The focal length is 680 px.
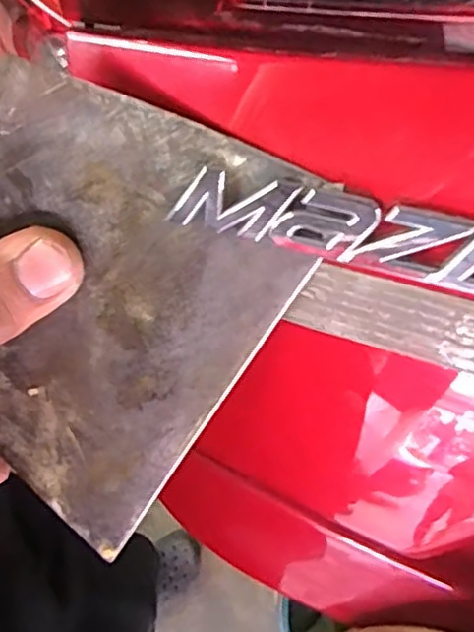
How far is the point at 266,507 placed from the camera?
24.7 cm

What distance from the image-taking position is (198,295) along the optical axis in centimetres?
19.5

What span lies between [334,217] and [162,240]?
0.049 meters

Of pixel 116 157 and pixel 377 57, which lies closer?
pixel 377 57

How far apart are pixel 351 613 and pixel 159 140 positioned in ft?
0.615

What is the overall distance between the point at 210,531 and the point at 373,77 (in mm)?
176

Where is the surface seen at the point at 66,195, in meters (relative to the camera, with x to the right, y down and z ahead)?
(-0.049, -0.034, 0.189)

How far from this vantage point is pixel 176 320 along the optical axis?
200 mm

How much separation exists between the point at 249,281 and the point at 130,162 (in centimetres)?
4.6

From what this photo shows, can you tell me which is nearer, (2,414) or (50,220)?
(50,220)

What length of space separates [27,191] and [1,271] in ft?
0.078

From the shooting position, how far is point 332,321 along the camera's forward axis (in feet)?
0.628

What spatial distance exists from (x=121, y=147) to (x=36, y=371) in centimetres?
7.9

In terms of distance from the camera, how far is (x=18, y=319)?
19.2 centimetres

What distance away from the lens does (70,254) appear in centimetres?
19.1

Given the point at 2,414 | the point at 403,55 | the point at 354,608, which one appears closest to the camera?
the point at 403,55

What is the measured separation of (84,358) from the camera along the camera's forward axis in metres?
0.210

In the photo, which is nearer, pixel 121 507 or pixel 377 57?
pixel 377 57

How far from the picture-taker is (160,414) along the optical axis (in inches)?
8.29

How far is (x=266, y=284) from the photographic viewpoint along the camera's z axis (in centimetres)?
19.0

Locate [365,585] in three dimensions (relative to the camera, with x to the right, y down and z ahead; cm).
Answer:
(4.5, 9.5, 25.0)

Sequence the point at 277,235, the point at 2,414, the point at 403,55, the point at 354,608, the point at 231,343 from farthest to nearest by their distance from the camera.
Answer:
1. the point at 354,608
2. the point at 2,414
3. the point at 231,343
4. the point at 277,235
5. the point at 403,55

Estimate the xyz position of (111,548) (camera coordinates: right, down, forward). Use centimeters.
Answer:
(-4.2, 7.8, 22.9)
